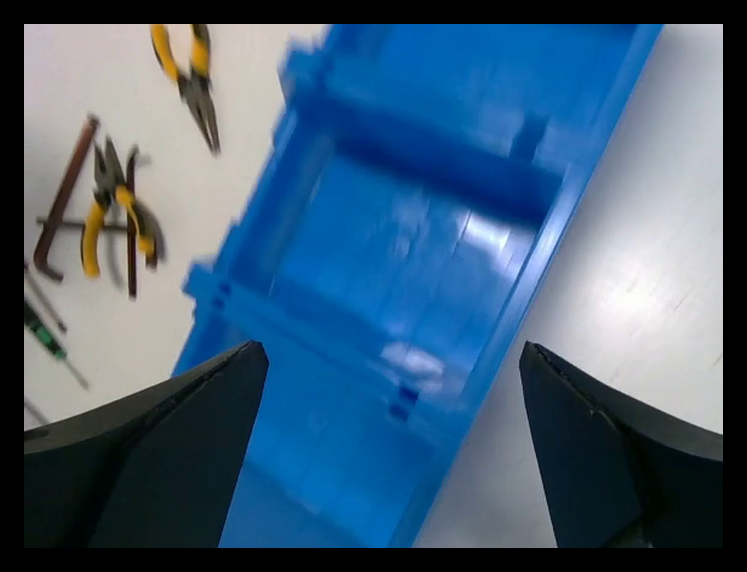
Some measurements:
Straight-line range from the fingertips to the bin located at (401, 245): two hundred thirty-four millimetres.
